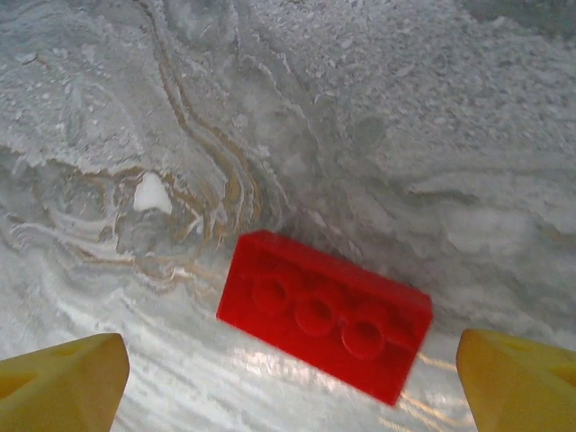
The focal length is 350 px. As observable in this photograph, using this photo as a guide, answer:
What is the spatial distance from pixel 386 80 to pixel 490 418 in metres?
0.102

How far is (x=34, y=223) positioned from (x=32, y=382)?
0.149 metres

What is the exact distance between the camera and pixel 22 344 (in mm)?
195

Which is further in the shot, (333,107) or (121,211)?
(121,211)

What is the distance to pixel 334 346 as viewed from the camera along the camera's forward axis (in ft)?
0.358

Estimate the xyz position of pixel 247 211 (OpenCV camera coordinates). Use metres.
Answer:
(-0.017, -0.002, 0.141)

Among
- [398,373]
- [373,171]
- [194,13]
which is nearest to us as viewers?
[398,373]

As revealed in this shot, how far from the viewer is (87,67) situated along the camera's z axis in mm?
166

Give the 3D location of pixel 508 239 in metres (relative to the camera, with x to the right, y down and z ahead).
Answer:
(0.069, 0.007, 0.110)

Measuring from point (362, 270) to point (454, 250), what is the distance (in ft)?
0.101

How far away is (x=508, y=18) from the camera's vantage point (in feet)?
0.348

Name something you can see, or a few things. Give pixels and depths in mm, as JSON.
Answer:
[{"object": "red lego", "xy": [324, 314], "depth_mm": 111}]

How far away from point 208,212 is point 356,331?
0.077 meters

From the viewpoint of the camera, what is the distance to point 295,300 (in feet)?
0.367

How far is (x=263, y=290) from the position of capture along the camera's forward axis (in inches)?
4.55

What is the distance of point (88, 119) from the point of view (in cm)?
16.7

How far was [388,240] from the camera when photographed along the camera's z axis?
12.3 cm

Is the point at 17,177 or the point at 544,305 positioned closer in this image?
the point at 544,305
